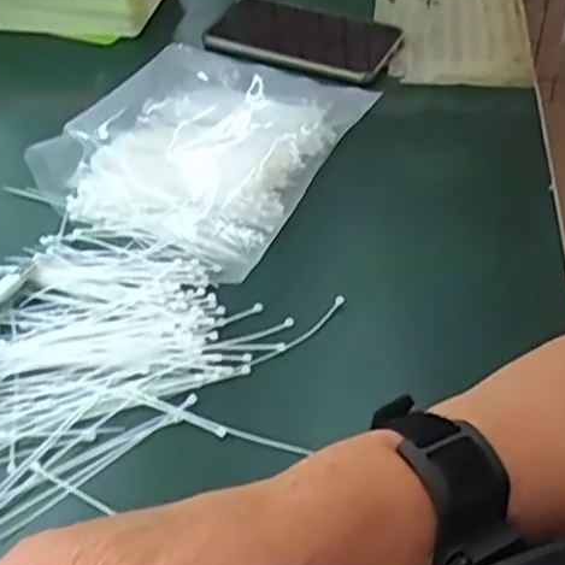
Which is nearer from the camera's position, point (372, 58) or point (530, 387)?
point (530, 387)

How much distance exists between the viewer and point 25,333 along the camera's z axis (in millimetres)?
466

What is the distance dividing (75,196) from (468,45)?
0.33m

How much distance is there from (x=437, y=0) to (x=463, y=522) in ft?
1.60

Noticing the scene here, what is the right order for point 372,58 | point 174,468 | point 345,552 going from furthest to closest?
point 372,58 → point 174,468 → point 345,552

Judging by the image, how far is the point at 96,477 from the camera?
1.383 feet

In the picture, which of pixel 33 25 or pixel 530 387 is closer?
pixel 530 387

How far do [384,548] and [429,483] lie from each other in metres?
0.03

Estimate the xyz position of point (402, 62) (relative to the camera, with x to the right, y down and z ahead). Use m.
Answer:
(0.096, -0.176, 0.600)

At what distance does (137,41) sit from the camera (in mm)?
663

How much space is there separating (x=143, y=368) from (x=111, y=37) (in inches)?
13.37

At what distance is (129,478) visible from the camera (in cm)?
42.2

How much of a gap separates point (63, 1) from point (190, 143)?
0.709 feet

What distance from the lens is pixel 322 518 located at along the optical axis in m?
0.27

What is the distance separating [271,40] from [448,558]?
49.4 cm

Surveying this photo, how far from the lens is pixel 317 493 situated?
10.65 inches

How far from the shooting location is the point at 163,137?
53.2 centimetres

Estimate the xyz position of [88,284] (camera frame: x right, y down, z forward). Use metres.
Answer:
(-0.120, 0.001, 0.485)

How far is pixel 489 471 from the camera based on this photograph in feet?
0.95

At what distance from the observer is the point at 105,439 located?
0.42 metres

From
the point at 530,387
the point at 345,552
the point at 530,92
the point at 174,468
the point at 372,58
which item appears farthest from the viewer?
the point at 372,58

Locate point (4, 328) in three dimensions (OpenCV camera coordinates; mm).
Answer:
(-165, 27, 471)

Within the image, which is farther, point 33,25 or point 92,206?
point 33,25
